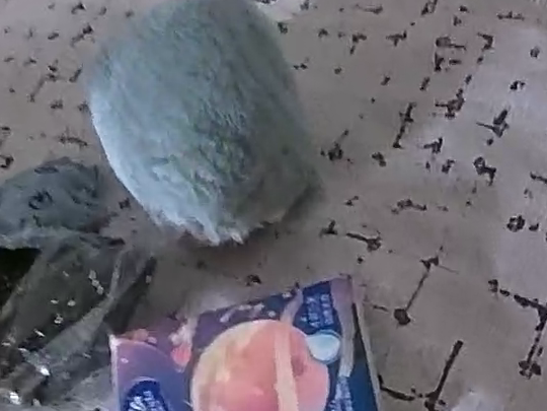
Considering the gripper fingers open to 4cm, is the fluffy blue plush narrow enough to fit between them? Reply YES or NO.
NO
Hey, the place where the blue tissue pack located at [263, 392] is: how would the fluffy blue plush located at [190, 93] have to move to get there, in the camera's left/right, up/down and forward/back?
2.3cm right, 8.7cm down and 2.9cm back
